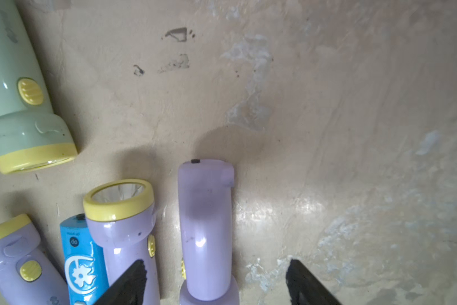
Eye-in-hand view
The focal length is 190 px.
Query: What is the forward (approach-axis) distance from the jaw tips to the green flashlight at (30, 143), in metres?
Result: Roughly 0.053 metres.
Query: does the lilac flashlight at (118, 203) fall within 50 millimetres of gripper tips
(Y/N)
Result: N.
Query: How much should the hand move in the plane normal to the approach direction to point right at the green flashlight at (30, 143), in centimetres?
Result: Shift 12.4 centimetres left and 4.6 centimetres up.
